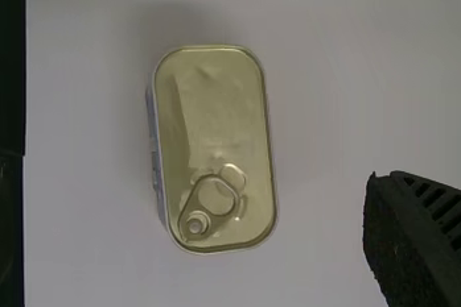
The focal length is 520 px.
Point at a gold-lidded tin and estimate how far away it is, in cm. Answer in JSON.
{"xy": [208, 110], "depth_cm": 24.8}
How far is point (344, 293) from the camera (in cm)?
31.8
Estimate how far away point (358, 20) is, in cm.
32.9
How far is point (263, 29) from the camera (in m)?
0.310
